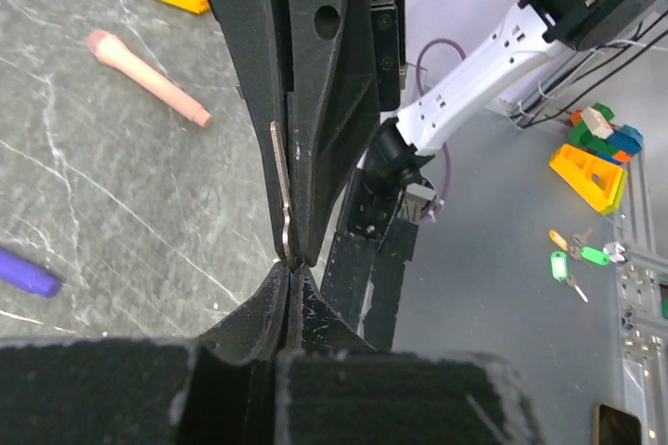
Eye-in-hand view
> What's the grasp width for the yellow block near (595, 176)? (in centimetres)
8 centimetres
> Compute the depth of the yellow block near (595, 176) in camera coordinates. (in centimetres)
75 centimetres
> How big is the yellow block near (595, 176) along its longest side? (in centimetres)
14 centimetres
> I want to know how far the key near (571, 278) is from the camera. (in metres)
0.68 metres
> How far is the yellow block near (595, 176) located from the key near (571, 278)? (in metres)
0.22 metres
